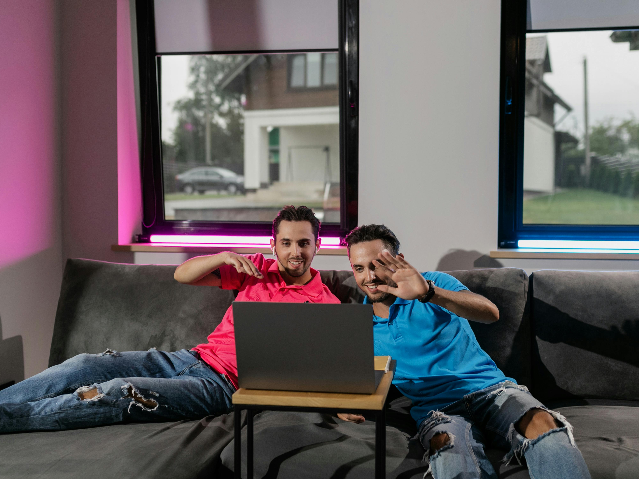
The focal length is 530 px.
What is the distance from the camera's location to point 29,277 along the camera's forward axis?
8.16 feet

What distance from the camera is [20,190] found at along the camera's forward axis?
2.40m

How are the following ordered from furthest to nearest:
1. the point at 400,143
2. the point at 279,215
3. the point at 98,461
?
the point at 400,143
the point at 279,215
the point at 98,461

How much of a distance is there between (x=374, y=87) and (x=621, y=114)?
1.19 meters

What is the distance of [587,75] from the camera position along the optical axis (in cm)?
256

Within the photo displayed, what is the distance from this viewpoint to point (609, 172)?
2.59m

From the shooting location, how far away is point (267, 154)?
2803mm

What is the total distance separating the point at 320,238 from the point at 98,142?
122cm

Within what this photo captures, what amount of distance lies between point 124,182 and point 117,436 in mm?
1503

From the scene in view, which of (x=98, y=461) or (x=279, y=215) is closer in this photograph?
(x=98, y=461)

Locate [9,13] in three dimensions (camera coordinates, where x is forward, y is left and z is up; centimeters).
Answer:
(231, 138, 101)

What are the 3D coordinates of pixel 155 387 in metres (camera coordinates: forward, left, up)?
(1.69, 0.53, -0.48)

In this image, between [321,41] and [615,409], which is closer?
[615,409]

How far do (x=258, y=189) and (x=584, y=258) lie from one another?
5.33ft

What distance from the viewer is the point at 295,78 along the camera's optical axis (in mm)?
2736

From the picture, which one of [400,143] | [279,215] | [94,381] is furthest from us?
[400,143]

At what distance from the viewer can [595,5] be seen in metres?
2.47

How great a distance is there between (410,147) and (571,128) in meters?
0.82

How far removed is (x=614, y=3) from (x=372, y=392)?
7.46 feet

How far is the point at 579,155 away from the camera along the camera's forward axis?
2598 mm

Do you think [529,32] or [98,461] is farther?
[529,32]

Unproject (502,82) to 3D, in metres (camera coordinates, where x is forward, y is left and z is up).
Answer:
(2.47, -0.85, 0.73)

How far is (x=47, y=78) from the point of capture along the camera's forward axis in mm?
2558
